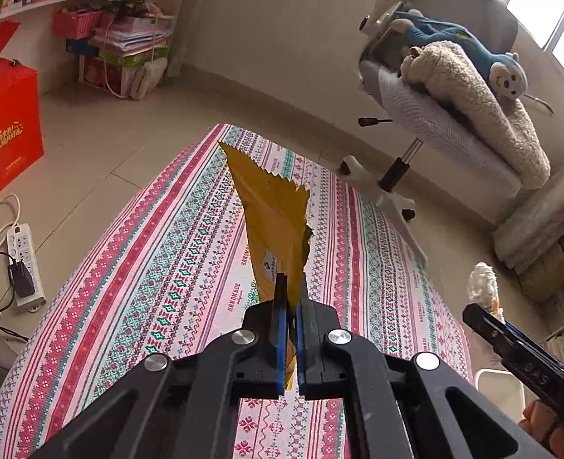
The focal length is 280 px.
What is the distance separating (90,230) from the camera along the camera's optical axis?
0.575 meters

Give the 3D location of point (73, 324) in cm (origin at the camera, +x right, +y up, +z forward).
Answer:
(-22.4, -10.5, 22.6)

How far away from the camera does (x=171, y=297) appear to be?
0.303 meters

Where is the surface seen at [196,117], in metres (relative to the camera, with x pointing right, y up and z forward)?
(-0.351, 0.448, 1.038)

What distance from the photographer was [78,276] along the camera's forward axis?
0.263 m

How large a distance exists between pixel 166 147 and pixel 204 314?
736mm

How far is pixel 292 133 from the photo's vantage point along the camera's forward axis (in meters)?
1.224

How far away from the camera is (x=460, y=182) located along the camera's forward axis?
1273 mm

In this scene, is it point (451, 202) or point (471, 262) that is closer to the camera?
point (471, 262)

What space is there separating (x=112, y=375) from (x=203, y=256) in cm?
19.3

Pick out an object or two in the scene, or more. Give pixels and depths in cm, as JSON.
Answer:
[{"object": "yellow snack wrapper", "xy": [272, 204], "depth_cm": 9.8}]

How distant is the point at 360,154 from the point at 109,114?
1.150m

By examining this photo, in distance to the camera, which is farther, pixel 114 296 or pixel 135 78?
pixel 135 78

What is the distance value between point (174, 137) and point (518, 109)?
3.568 ft

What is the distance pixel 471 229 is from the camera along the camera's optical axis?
4.496ft

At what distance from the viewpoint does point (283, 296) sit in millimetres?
95

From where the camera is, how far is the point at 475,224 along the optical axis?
138.4 centimetres

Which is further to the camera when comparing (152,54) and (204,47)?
(204,47)
